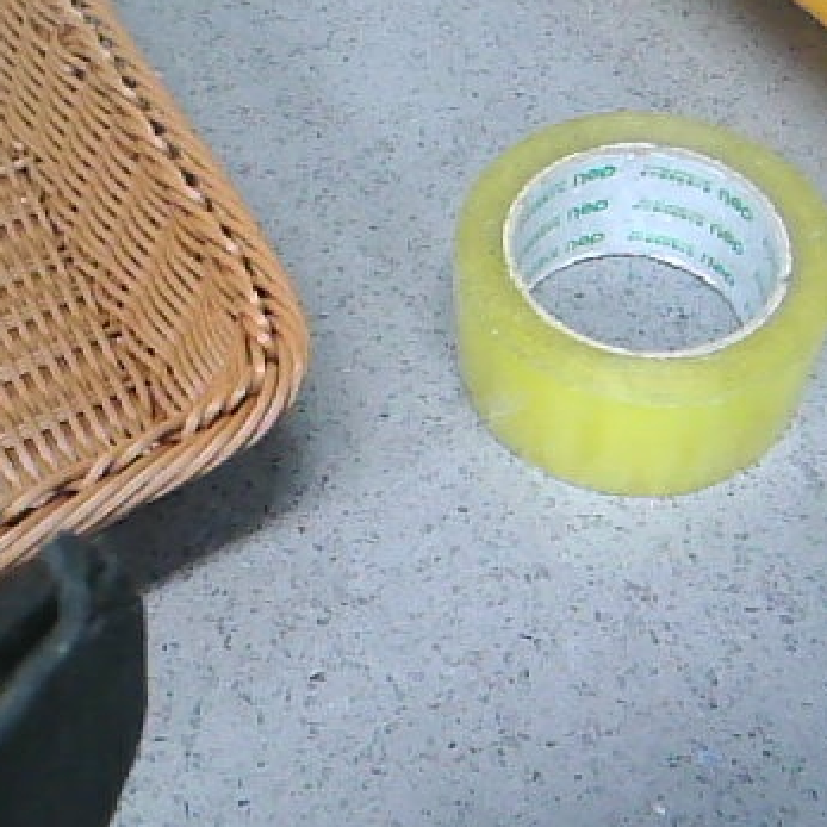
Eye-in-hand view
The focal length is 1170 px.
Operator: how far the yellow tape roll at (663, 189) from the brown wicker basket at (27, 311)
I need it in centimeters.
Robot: Just about 19.6 cm.
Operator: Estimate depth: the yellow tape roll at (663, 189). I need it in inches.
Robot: 14.4 in.
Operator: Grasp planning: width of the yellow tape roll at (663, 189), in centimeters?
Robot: My estimate is 10.5 cm.
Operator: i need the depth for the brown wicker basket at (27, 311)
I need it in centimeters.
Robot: It's about 35.0 cm away.
